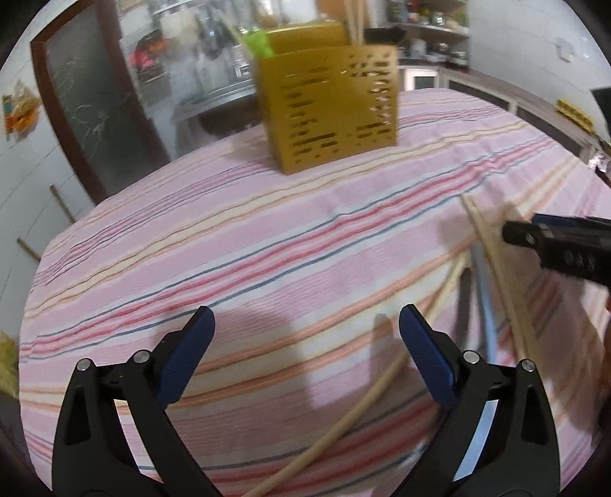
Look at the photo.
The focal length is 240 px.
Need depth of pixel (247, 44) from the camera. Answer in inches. 5.6 in
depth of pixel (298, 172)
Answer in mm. 246 mm
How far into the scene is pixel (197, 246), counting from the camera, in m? 0.190 m
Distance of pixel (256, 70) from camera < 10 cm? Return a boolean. false
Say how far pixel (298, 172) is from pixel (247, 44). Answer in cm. 14.4 cm
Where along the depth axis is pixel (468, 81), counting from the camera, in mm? 886 mm
